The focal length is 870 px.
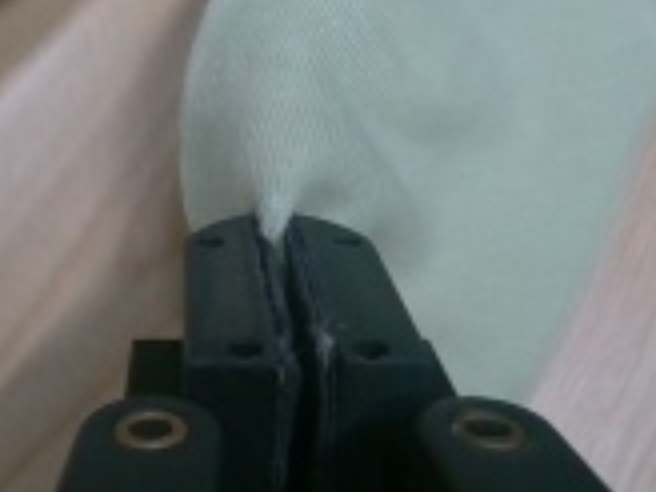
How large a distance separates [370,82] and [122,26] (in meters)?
0.044

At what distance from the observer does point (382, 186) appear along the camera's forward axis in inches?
4.84

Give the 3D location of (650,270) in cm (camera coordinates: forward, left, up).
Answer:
(15.5, -5.3, -0.4)

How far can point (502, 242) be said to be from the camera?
0.133 meters

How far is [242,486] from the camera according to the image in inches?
3.08

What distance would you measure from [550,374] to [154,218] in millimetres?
61

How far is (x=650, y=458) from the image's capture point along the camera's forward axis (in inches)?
5.52

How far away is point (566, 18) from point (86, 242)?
9.4 centimetres

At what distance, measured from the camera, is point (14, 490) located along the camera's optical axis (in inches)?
4.20

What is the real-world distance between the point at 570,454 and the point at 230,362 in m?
0.029

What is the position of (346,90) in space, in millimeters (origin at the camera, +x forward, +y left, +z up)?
(124, -2, 22)

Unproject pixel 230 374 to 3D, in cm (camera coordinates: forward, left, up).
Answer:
(7.7, 0.9, -1.1)

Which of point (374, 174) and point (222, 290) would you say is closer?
point (222, 290)

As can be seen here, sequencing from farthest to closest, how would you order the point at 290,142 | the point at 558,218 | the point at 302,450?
the point at 558,218, the point at 290,142, the point at 302,450

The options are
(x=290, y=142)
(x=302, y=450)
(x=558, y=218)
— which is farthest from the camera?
(x=558, y=218)

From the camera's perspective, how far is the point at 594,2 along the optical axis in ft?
0.548

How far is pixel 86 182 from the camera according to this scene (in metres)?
0.128

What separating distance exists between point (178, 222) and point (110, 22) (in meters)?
0.040

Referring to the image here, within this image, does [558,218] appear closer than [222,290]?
No

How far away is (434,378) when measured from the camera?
81mm

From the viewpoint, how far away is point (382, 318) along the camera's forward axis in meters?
0.087

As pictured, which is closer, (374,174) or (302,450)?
(302,450)

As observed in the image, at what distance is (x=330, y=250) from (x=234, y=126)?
0.094ft
